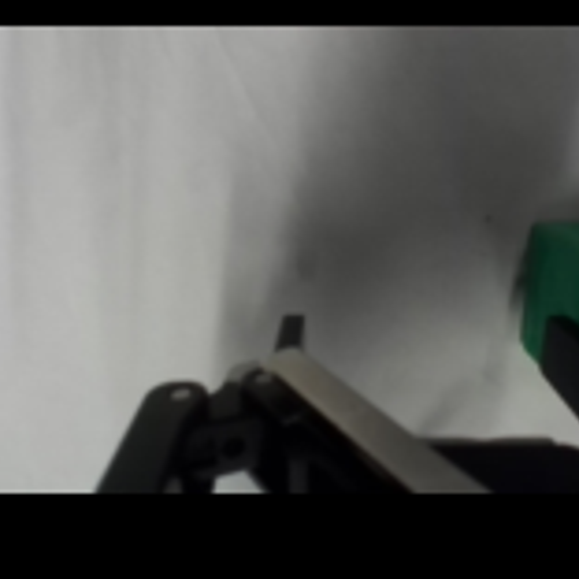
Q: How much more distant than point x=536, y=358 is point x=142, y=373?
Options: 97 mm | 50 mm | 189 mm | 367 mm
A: 50 mm
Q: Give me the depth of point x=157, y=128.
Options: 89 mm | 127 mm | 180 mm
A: 180 mm
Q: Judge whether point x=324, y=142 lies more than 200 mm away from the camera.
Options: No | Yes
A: No
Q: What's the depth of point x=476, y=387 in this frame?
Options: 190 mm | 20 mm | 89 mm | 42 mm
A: 190 mm
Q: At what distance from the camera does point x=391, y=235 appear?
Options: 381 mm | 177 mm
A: 177 mm
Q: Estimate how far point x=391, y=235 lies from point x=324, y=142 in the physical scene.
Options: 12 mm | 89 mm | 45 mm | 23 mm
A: 45 mm
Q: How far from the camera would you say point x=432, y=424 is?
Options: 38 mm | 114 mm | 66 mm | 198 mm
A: 198 mm
